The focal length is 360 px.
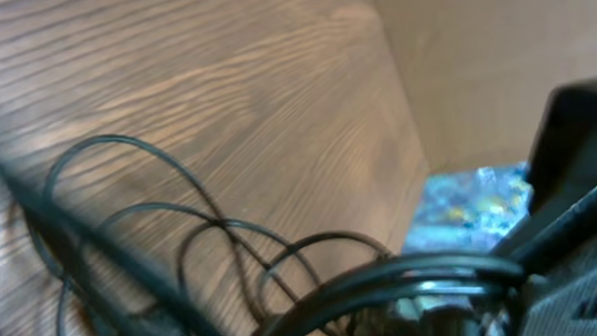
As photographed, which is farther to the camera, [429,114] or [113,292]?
[429,114]

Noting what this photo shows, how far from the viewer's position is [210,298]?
0.996 ft

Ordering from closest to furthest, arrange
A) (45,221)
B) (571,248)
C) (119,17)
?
(571,248) → (45,221) → (119,17)

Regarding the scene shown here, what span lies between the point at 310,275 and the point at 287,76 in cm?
24.9

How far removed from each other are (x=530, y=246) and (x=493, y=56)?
77.7cm

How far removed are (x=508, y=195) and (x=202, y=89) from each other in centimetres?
82.3

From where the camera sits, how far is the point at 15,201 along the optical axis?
7.90 inches

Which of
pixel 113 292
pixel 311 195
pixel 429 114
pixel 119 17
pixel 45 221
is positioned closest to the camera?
pixel 45 221

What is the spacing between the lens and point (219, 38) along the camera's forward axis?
1.221 feet

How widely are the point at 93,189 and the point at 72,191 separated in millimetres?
14

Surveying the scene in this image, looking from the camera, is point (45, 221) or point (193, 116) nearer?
point (45, 221)

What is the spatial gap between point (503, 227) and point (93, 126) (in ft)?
3.184

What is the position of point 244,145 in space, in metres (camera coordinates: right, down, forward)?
(-0.057, -0.023, 0.374)

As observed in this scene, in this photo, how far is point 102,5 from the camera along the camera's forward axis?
0.888 feet

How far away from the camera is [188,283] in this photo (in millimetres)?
288

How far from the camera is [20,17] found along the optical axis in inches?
8.73

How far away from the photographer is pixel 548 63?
720mm

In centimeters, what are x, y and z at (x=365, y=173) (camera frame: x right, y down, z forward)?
(10.9, 0.9, 60.7)

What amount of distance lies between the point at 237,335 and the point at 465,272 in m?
0.280

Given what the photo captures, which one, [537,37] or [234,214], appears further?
[537,37]

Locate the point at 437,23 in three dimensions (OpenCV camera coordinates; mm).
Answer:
(285, -297, 769)

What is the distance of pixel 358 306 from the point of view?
0.092 meters

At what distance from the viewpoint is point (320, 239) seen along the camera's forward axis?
18.21 inches
